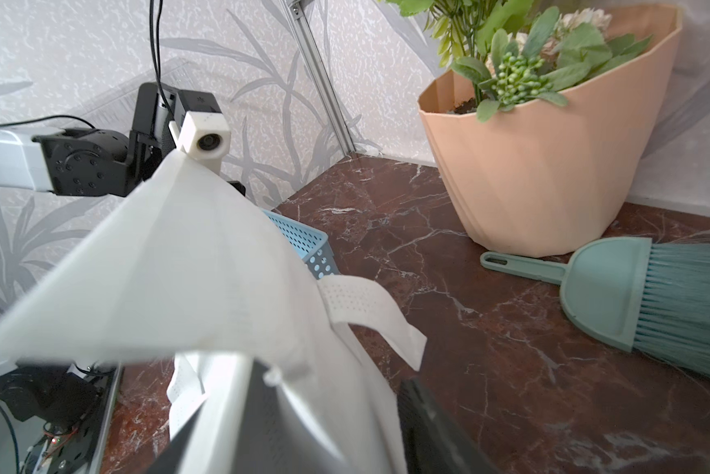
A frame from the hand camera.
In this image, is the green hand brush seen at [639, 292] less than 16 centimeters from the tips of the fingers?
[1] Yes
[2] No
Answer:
2
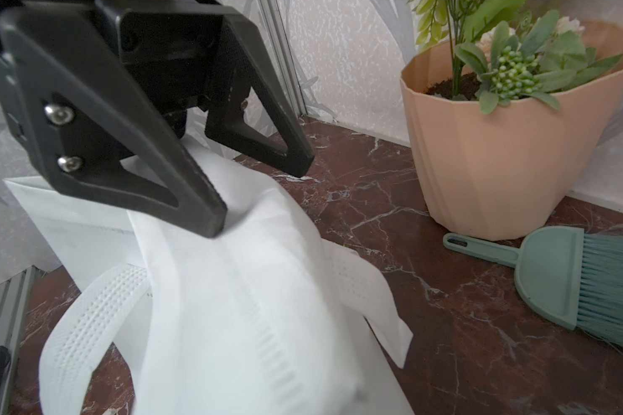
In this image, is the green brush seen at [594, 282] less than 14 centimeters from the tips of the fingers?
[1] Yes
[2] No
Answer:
2
